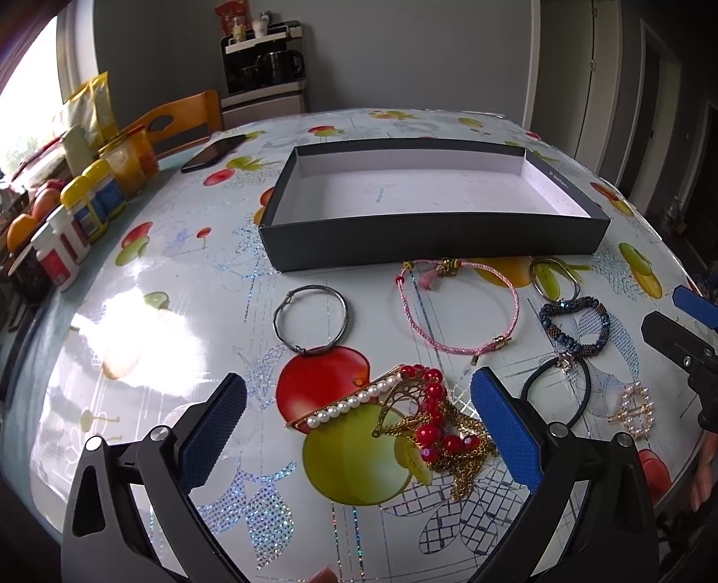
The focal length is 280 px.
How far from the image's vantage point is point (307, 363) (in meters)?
0.15

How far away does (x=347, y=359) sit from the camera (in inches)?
5.83

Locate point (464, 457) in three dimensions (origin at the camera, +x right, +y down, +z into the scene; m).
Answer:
(0.048, 0.073, 0.104)

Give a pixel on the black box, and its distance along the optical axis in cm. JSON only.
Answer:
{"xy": [431, 240], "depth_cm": 18.1}

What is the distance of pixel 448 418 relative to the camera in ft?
0.40

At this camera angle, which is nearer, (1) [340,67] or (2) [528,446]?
(2) [528,446]

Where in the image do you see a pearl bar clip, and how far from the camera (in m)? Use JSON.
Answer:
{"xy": [348, 404], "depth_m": 0.127}

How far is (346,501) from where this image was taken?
0.10 meters

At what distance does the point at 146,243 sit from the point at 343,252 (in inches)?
9.79

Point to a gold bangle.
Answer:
[555, 279]

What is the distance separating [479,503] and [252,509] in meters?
0.10

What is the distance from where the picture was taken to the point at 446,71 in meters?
1.05

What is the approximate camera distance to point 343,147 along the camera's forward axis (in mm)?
279

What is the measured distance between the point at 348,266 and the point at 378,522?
0.527ft

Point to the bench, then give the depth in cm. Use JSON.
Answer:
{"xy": [180, 314], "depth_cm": 17.5}

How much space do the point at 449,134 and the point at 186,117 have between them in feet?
2.29

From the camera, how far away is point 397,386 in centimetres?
12.5

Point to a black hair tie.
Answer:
(557, 388)

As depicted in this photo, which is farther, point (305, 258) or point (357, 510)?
point (305, 258)

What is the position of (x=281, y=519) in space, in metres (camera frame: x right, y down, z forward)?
(-0.036, 0.101, 0.091)

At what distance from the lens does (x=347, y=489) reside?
0.335ft

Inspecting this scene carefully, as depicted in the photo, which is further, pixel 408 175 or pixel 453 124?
pixel 453 124

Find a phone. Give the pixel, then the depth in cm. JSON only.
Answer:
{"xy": [214, 153], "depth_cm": 41.6}
